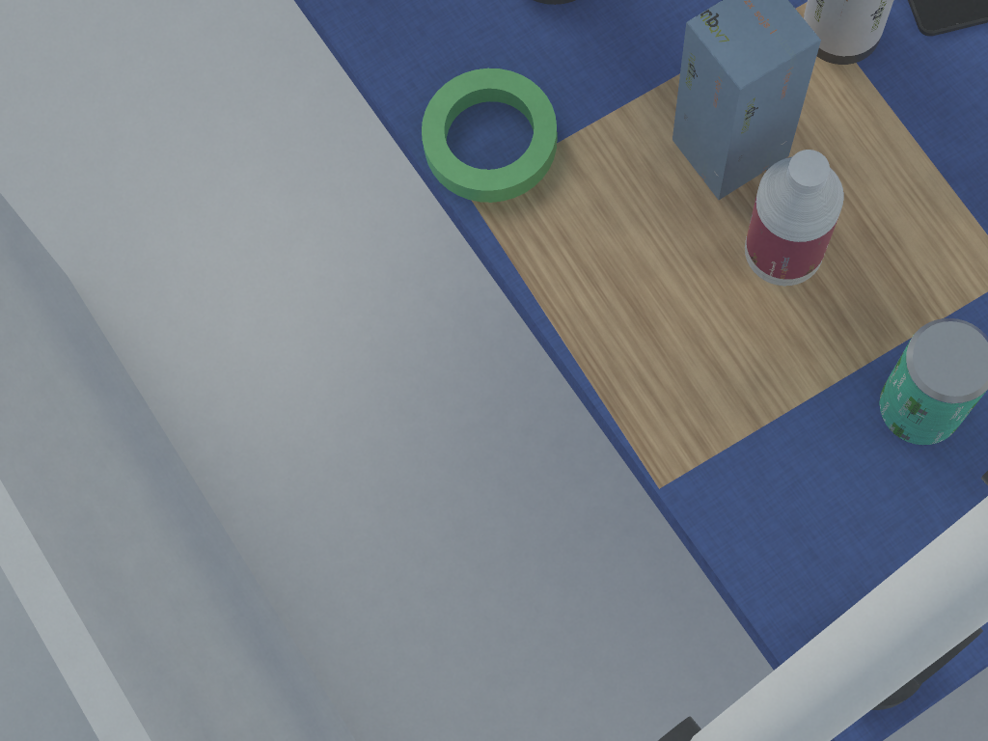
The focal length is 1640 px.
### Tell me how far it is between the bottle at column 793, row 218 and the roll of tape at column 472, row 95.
Close to 1 foot.

